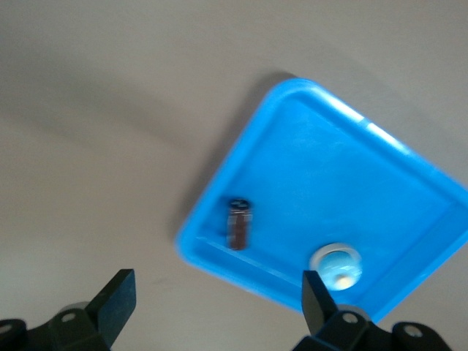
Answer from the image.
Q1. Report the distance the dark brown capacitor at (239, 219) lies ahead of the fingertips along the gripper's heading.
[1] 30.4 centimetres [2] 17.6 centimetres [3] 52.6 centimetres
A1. [2] 17.6 centimetres

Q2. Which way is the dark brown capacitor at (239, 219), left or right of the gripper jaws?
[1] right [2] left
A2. [1] right

